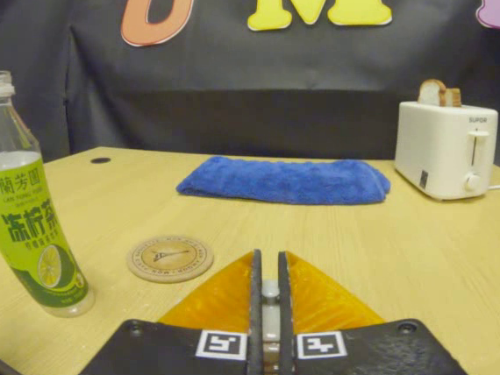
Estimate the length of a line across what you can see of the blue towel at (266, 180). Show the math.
Real span ≈ 36.8 cm
Edges: (186, 178), (390, 184)
Span in the image = sqrt((390 - 186)^2 + (184 - 178)^2) = 204 px
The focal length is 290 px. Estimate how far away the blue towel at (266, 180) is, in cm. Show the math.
Distance from the camera = focal length * real span / span in the image = 290 * 36.8 / 204 = 52.3 cm
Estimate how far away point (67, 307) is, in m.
0.16
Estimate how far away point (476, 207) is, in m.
0.36
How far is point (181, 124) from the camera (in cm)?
85.0
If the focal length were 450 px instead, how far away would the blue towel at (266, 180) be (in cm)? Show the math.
Distance from the camera = focal length * real span / span in the image = 450 * 36.8 / 204 = 81.2 cm
